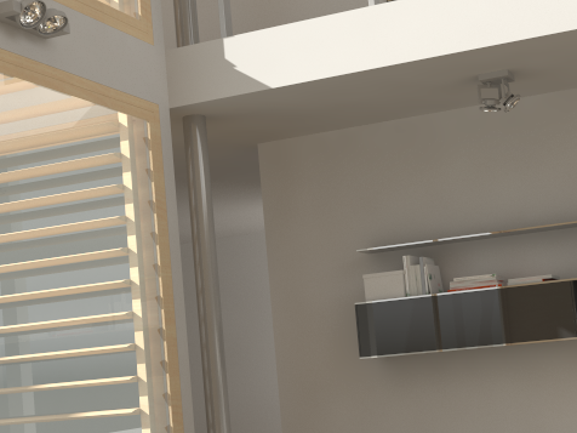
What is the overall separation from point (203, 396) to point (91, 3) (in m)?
6.45

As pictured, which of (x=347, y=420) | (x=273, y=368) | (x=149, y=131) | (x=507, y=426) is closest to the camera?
(x=149, y=131)

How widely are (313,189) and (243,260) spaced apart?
4.51 metres

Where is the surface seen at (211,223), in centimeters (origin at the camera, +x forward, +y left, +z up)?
(565, 40, -4)

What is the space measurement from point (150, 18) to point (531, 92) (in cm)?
205

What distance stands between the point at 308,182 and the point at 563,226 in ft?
5.14

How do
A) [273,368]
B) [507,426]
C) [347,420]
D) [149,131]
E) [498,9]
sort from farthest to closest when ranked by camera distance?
[273,368]
[347,420]
[507,426]
[149,131]
[498,9]

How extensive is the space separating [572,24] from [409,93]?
1.12 metres

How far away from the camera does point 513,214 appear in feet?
19.2

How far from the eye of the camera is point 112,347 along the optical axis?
4790 millimetres

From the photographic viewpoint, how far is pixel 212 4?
6.78 m

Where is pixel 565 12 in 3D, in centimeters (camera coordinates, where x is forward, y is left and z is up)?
(474, -122, 90)

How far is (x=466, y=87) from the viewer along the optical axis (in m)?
5.59

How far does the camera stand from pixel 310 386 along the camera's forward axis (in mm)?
6268

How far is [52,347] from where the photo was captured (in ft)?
14.5

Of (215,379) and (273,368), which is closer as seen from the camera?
(215,379)

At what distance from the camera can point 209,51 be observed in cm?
548

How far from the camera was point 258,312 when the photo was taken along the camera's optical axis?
1068cm

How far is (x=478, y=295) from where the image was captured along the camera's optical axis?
5592mm

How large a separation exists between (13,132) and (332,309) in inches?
96.7

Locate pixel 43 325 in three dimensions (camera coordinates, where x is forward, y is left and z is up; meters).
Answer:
(4.38, 0.98, -0.44)

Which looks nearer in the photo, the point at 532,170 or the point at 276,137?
the point at 532,170

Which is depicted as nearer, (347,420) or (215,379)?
(215,379)
